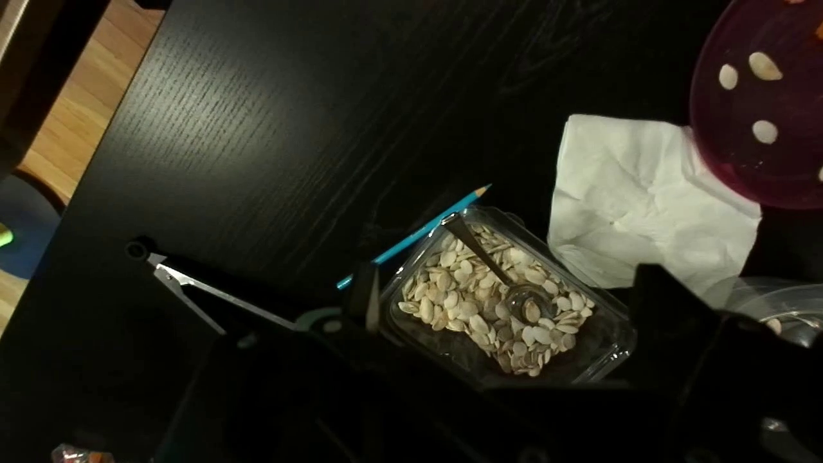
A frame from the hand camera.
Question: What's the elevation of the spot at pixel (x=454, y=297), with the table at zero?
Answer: 1.2 inches

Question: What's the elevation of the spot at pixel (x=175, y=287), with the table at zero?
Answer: 0.7 inches

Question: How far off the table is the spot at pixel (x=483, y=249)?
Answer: 2.1 inches

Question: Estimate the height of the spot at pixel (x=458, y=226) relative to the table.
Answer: 3.0 inches

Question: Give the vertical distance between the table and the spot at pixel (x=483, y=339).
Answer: 1.5 inches

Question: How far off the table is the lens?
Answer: 15.4 inches

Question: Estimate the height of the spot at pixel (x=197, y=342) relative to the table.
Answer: 0.0 inches

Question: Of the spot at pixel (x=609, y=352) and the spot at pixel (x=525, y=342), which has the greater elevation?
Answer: The spot at pixel (x=609, y=352)

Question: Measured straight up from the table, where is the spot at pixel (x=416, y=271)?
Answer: 1.5 inches

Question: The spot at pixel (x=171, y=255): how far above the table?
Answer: 0.0 inches

